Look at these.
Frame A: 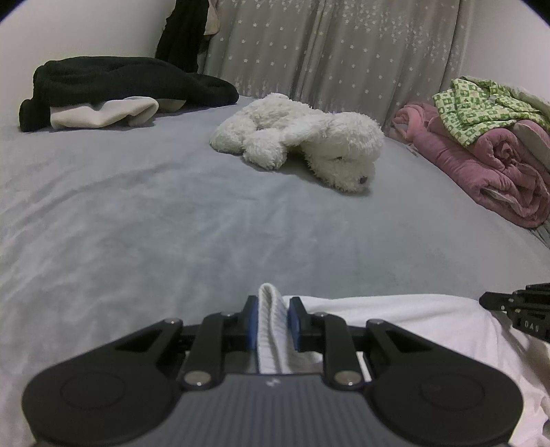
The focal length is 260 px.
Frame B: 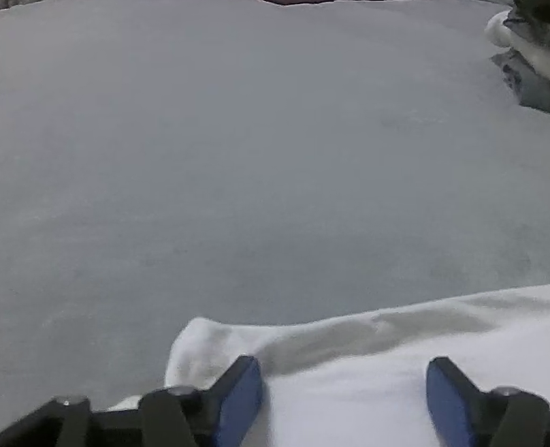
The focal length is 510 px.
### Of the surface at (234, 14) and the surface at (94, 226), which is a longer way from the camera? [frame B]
The surface at (234, 14) is the farther one.

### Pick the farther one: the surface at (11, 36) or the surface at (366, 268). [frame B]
The surface at (11, 36), I'd say.

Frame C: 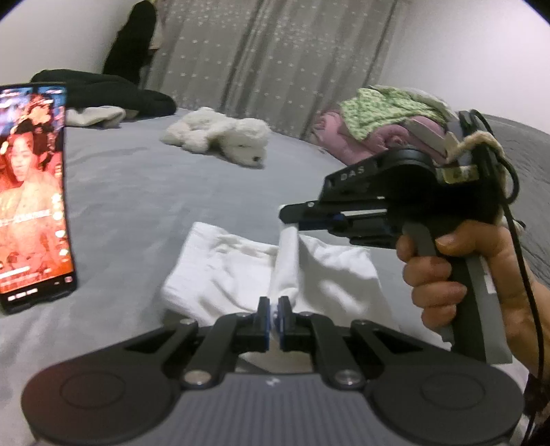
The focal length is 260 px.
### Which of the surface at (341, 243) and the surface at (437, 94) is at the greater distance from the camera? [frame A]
The surface at (437, 94), it's more distant.

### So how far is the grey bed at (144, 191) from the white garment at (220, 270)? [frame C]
Roughly 19.4 centimetres.

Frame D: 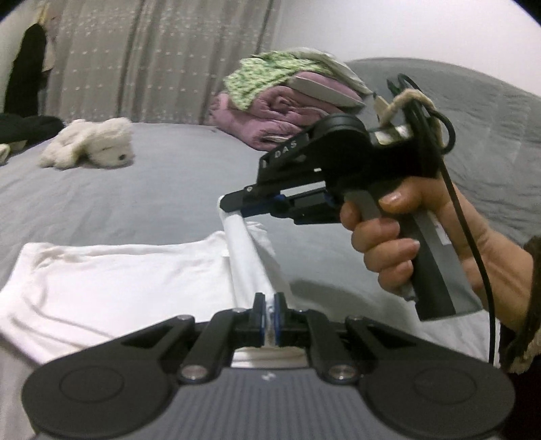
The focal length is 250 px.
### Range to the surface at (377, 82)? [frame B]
44.8 centimetres.

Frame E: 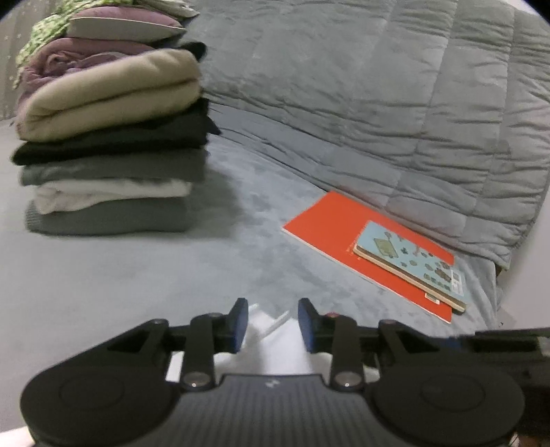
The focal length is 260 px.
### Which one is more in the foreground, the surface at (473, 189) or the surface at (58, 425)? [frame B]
The surface at (58, 425) is the nearer one.

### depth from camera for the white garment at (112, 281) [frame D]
The white garment at (112, 281) sits about 20.5 centimetres away.

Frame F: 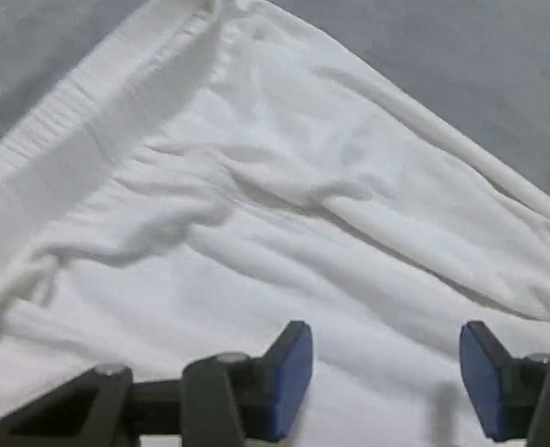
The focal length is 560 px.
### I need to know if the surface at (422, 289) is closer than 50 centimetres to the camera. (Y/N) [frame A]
Y

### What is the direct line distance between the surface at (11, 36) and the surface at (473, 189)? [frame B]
approx 81.8 centimetres

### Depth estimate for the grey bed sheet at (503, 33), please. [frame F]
33.0 centimetres.

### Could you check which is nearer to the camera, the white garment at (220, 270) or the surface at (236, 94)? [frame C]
It looks like the white garment at (220, 270) is nearer.

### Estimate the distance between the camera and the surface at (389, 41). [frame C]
202.8 centimetres.

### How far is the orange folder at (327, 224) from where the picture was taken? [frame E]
I'd say 34.4 centimetres.

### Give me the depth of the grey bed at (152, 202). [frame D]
Depth: 38.4 centimetres.

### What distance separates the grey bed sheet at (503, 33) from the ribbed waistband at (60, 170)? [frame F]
Around 28.2 centimetres, point to point.

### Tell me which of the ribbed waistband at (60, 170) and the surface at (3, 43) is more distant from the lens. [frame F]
The surface at (3, 43) is deeper.

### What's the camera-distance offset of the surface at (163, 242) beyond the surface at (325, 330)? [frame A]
Around 9.4 centimetres deeper.

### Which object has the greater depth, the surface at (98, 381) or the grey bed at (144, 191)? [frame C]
That's the grey bed at (144, 191).

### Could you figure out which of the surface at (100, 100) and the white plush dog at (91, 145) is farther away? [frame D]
I'd go with the surface at (100, 100).

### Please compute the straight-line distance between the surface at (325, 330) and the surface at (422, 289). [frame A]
~17.6 centimetres

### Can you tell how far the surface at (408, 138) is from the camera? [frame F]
24.7 centimetres, roughly.

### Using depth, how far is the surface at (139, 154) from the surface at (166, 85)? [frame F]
Close to 3.8 centimetres.

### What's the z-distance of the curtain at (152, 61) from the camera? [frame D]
Roughly 171.3 centimetres from the viewpoint.

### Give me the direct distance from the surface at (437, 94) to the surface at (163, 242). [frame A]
Approximately 127.0 centimetres.

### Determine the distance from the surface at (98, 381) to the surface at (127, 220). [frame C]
~24.5 centimetres

